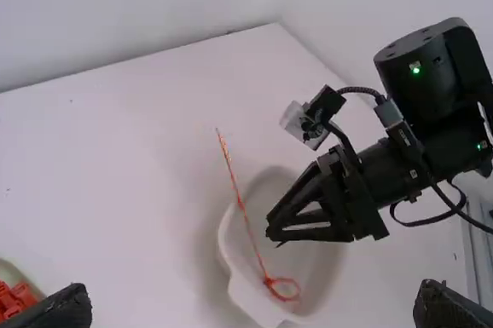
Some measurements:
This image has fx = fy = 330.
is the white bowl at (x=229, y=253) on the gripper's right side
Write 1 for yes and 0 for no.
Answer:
0
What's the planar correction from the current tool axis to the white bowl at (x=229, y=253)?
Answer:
left by 2.2 cm and down by 13.0 cm
